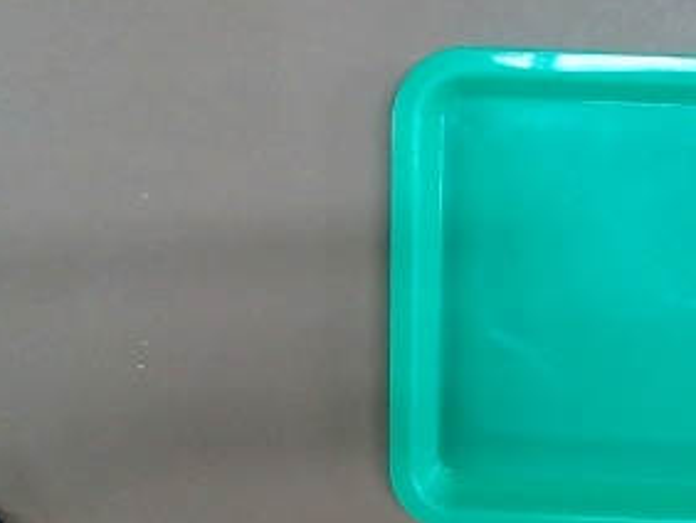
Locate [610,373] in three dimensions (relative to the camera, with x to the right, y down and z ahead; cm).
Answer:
(14.7, 6.3, 52.1)

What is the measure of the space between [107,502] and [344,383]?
0.162m

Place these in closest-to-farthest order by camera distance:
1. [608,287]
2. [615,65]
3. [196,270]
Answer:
[615,65] < [608,287] < [196,270]

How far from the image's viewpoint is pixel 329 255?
1.779 feet

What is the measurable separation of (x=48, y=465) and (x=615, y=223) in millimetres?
359

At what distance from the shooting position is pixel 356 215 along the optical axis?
0.536 m

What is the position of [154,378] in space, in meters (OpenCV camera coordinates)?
(-0.109, 0.068, 0.573)

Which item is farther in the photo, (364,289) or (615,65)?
(364,289)

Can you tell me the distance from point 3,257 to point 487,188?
0.274 metres

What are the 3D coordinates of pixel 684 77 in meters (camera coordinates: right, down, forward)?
(0.171, -0.095, 0.473)

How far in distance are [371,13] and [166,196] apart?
0.150 m

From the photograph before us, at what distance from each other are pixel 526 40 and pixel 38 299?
30.9 cm

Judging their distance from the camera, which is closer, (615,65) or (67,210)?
(615,65)

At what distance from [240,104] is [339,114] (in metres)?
0.053

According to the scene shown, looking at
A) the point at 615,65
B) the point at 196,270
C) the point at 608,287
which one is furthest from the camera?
the point at 196,270

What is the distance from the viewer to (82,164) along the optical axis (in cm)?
56.1

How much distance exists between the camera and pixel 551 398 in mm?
530

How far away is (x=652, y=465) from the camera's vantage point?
1.720 ft

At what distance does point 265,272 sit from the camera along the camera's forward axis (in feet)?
1.807

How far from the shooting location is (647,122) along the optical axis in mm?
497

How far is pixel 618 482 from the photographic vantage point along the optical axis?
1.727ft

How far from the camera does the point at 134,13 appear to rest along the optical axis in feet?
1.779

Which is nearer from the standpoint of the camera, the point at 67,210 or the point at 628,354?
the point at 628,354
